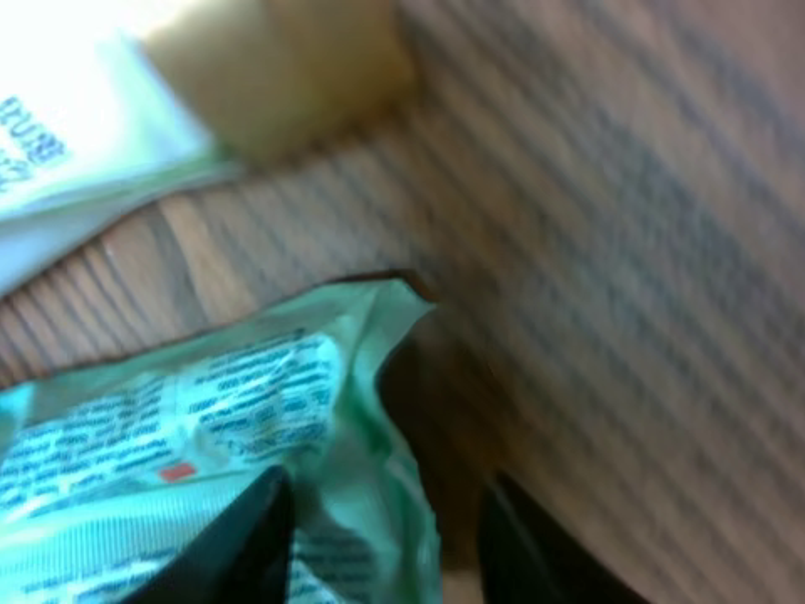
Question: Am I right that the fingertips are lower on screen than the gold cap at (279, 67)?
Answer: Yep.

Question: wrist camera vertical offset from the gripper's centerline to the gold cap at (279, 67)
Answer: It's 3 in up.

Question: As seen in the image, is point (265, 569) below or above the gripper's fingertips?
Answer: Point (265, 569) appears below the gripper's fingertips in the image.

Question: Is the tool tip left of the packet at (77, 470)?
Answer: nope

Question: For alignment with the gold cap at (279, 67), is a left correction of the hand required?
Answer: yep

